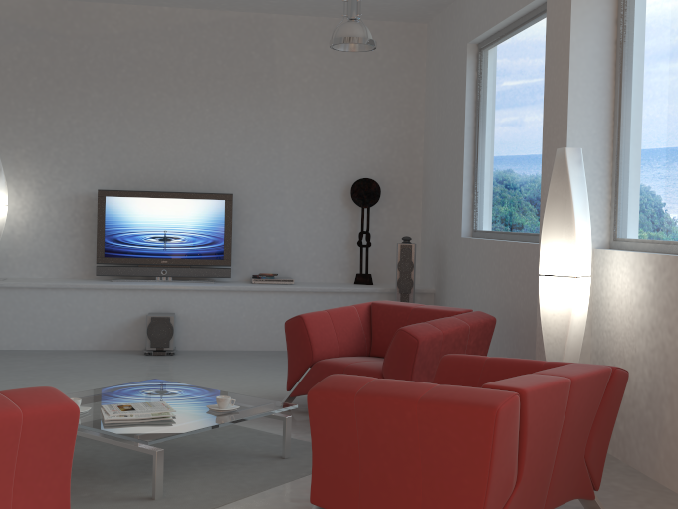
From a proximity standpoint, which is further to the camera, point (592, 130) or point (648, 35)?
point (592, 130)

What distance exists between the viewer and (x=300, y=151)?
9458 millimetres

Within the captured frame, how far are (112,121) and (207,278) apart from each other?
191cm

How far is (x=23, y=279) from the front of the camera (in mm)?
8834

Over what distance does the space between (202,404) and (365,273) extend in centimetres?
466

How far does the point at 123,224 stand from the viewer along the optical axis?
8.97m

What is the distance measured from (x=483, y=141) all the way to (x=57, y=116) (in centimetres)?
435

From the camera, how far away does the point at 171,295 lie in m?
8.72

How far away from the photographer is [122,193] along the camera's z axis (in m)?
8.95

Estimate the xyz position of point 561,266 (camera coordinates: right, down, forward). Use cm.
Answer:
(125, 7, 496)

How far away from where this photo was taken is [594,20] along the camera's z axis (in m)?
5.40

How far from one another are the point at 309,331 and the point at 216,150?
12.6 ft

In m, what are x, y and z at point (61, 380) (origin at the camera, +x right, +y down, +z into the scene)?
(-2.21, 1.00, 7.05)

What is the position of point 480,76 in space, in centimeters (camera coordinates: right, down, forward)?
(131, -165, 812)

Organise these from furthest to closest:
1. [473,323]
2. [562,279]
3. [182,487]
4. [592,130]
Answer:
[473,323]
[592,130]
[562,279]
[182,487]

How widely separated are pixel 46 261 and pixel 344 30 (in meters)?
4.21

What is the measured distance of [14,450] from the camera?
3.08 meters

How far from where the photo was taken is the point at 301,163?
946cm

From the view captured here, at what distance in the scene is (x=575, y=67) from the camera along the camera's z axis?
212 inches

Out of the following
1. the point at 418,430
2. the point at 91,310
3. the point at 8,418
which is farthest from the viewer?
the point at 91,310

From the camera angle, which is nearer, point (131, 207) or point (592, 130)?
point (592, 130)

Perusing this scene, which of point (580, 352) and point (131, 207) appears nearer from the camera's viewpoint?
point (580, 352)

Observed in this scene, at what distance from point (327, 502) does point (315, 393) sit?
0.46 metres
